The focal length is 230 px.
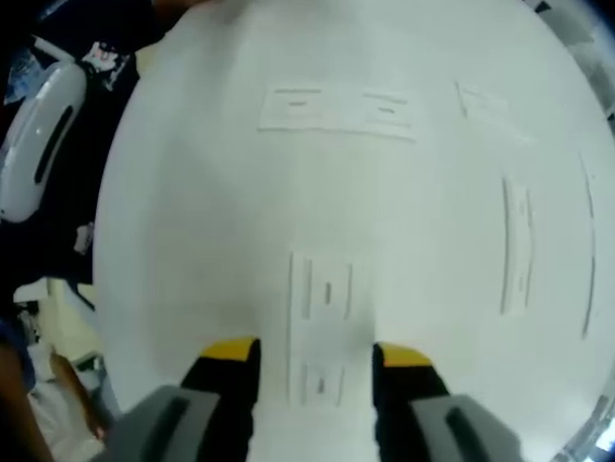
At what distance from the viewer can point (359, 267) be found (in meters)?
0.120

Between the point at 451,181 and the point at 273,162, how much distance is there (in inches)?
4.37

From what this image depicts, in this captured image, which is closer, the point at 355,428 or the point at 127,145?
the point at 355,428

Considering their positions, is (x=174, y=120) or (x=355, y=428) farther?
(x=174, y=120)

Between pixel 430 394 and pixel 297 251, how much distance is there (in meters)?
0.093

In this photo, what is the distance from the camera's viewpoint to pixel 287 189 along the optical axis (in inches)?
4.92

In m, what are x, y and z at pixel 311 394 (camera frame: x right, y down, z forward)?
(0.002, 0.099, 0.113)

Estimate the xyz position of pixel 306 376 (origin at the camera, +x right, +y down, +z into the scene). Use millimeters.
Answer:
(-1, 84, 114)

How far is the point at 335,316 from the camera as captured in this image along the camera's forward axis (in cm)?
11.7

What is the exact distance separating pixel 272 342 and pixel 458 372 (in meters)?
0.129

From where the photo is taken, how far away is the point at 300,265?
0.121 metres

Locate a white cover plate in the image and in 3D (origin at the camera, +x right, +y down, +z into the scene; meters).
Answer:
[324,330], at (0.009, 0.054, 0.117)

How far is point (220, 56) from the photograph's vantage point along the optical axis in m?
0.137

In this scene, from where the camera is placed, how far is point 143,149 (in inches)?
5.15

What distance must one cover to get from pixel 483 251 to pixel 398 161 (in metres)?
0.083

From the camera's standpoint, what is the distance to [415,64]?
13.4 cm

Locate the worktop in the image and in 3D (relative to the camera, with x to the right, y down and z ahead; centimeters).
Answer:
[195, 230], at (-6.6, 0.0, 12.4)

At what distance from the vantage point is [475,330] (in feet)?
0.370
